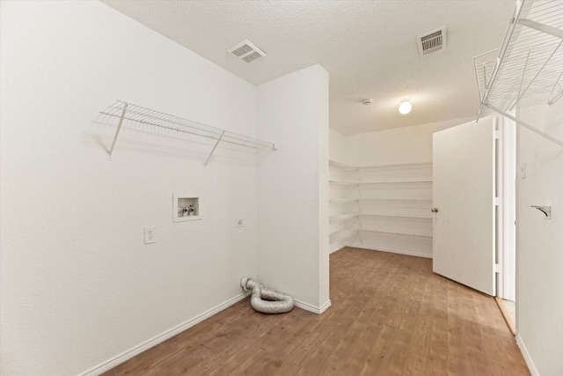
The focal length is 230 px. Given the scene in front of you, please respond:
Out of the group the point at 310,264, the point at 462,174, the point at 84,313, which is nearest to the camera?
the point at 84,313

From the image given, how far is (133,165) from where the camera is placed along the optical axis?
1695mm

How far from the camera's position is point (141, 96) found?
5.75 ft

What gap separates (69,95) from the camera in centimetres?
143

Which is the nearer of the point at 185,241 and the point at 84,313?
the point at 84,313

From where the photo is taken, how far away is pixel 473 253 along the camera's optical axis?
9.21 ft

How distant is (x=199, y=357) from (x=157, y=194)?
4.04 feet

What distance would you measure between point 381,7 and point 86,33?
196 centimetres

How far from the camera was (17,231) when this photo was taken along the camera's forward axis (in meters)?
1.25

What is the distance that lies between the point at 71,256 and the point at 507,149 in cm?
408

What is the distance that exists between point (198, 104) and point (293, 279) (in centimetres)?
194

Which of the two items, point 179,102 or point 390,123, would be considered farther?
point 390,123

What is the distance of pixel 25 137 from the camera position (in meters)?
1.28

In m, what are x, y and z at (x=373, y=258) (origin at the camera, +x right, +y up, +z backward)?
(1.63, -1.25, -4.11)

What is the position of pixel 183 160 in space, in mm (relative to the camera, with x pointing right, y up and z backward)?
(-846, 235, -2002)

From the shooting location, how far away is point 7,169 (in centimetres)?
122

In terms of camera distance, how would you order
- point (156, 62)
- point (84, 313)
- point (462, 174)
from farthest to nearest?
point (462, 174), point (156, 62), point (84, 313)

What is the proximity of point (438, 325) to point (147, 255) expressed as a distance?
250cm

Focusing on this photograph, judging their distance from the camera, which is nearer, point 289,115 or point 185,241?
point 185,241

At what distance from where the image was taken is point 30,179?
1291 millimetres

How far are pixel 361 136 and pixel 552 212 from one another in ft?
12.7

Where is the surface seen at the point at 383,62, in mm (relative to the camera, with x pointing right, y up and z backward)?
(989, 1216, -2260)

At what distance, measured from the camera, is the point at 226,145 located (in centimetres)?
236
